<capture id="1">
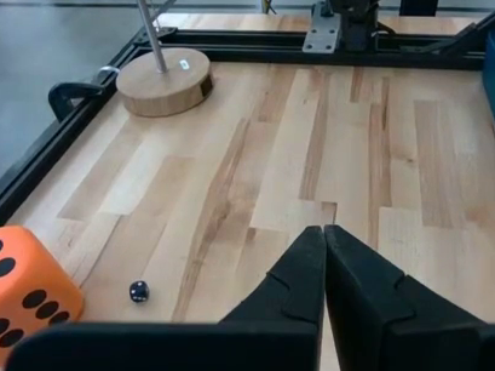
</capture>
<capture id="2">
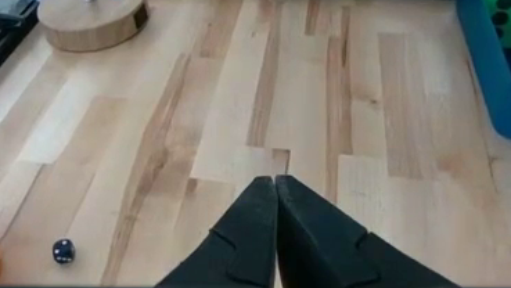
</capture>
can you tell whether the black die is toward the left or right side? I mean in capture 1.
left
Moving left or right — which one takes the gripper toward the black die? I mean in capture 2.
left
